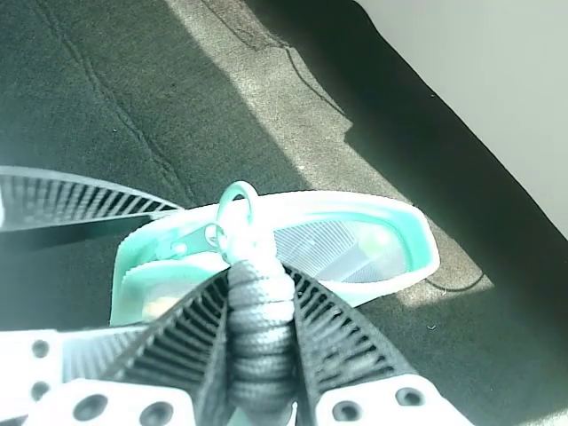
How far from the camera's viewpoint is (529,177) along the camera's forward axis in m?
0.415

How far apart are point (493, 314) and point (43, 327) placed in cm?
41.5

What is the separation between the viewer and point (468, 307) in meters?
0.410

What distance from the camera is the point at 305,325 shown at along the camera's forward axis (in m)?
0.101

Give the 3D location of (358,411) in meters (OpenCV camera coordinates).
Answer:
(0.015, 0.039, 0.076)

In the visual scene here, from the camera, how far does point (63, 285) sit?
0.334 m

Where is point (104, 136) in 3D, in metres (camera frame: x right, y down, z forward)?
(-0.170, -0.068, 0.392)

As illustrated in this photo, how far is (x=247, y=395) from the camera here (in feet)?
0.331

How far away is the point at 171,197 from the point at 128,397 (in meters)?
0.323

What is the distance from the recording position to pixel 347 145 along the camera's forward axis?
453 millimetres

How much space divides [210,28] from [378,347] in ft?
1.501

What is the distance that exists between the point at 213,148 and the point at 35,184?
10.97 inches

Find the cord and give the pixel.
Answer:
(259, 329)

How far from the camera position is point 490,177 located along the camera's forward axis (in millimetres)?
477

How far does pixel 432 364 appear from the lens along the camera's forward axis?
380 millimetres

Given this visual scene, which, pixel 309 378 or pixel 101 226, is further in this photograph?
pixel 101 226

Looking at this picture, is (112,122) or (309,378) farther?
(112,122)

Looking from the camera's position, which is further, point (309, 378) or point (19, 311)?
point (19, 311)
